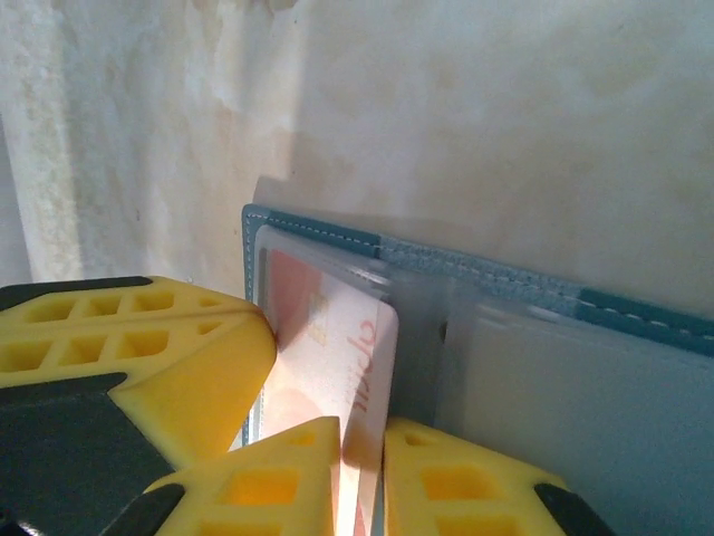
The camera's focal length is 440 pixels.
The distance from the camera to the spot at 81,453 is 86 millimetres.
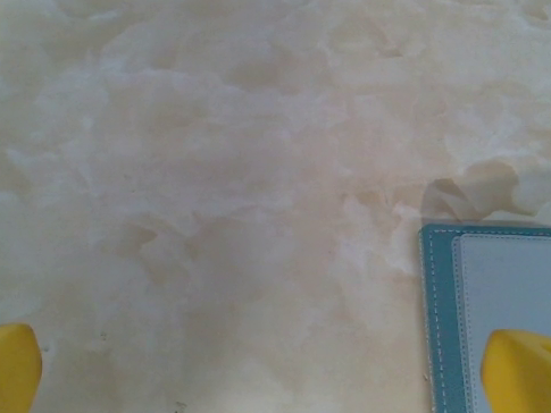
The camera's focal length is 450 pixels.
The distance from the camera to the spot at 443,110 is 210 millimetres.
